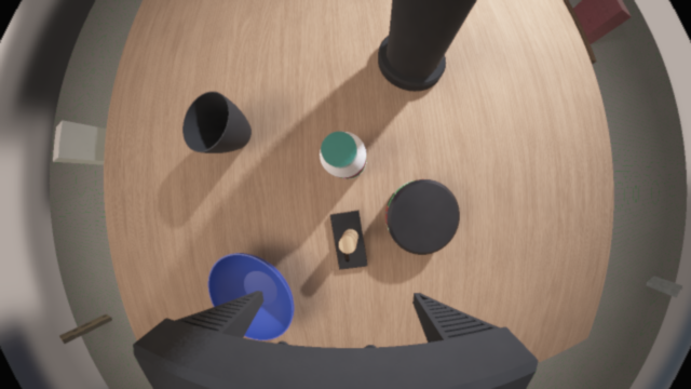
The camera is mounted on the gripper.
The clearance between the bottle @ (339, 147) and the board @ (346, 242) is 3.8 cm.
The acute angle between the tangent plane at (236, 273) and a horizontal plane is 36°.
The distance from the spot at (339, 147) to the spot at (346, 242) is 9.9 cm.
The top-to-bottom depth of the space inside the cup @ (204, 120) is 7.4 cm.
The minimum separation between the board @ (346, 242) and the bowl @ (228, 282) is 6.6 cm.
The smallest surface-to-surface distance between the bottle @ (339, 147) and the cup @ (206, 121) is 10.4 cm.
